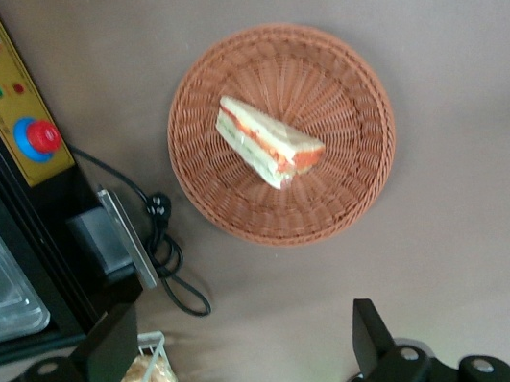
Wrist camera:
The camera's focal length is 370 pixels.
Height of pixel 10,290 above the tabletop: 15.1 centimeters
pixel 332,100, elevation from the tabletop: 1.9 centimeters
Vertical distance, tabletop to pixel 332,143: 1.9 centimeters
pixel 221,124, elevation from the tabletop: 2.8 centimeters
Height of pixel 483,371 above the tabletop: 44.7 centimeters
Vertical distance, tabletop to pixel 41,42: 0.0 centimeters
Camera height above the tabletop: 52.9 centimeters
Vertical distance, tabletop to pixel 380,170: 4.8 centimeters
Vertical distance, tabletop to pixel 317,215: 3.5 centimeters
